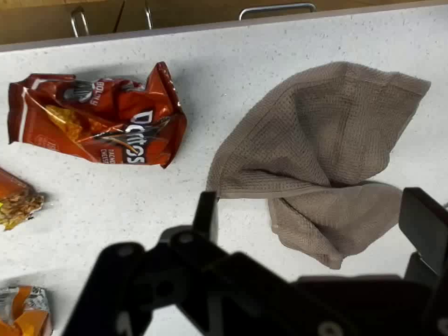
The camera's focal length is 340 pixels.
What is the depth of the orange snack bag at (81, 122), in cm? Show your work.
Actual size ~ 14.9 cm
Opposite edges: (8, 129), (182, 113)
Size in pixels = sqrt((182 - 8)**2 + (129 - 113)**2) = 175 px
Depth = focal length * actual size / size in pixels = 340 * 14.9 / 175 = 28.9 cm
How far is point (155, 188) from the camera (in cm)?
39.1
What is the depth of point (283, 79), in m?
0.359
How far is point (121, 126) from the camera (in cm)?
28.5
